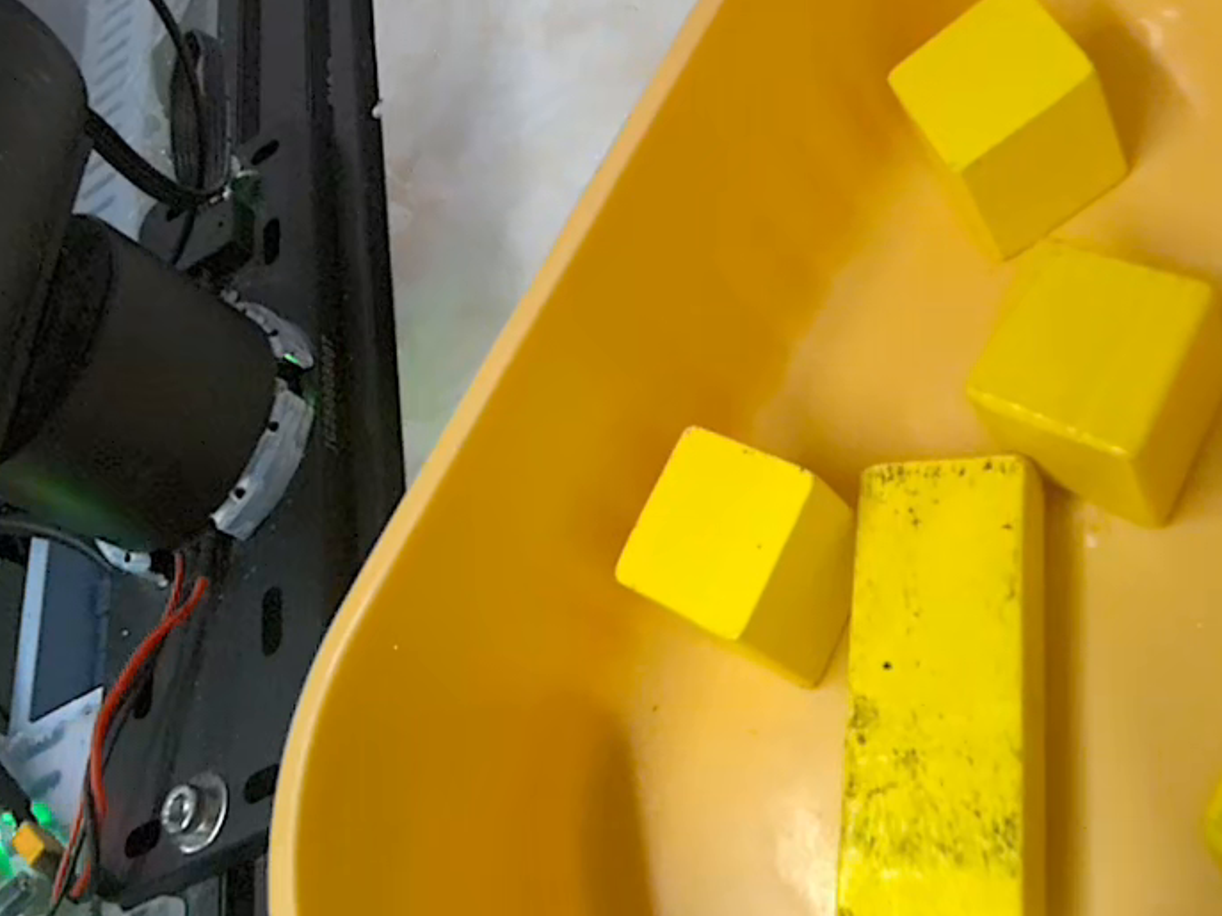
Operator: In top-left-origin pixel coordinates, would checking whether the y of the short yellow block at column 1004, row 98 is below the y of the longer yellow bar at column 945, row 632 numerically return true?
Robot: Yes
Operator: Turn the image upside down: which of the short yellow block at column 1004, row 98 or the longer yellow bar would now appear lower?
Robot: The short yellow block
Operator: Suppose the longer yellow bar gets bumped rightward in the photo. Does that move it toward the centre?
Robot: No
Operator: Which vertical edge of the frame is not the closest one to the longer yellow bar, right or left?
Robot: Left
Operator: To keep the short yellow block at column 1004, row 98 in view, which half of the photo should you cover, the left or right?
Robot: Left
